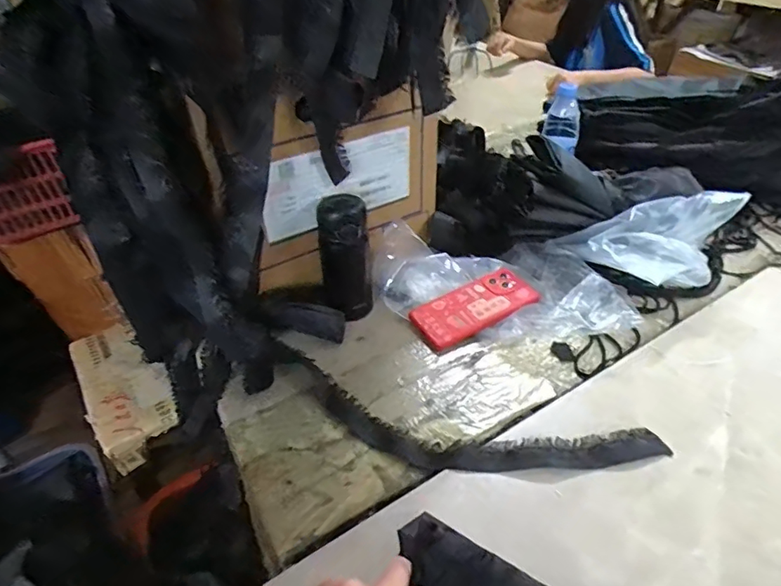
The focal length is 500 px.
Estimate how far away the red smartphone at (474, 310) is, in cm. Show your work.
Edges: (421, 336), (527, 283)
Real size parallel to the image plane: about 15.9 cm
Apparent size = sqrt((527 - 421)^2 + (336 - 283)^2) = 119 px
Depth = focal length * real size / apparent size = 500 * 15.9 / 119 = 66.8 cm
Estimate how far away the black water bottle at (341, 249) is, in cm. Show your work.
Edges: (340, 193), (348, 321)
Real size parallel to the image plane: about 16.5 cm
Apparent size = sqrt((348 - 340)^2 + (321 - 193)^2) = 128 px
Depth = focal length * real size / apparent size = 500 * 16.5 / 128 = 64.5 cm
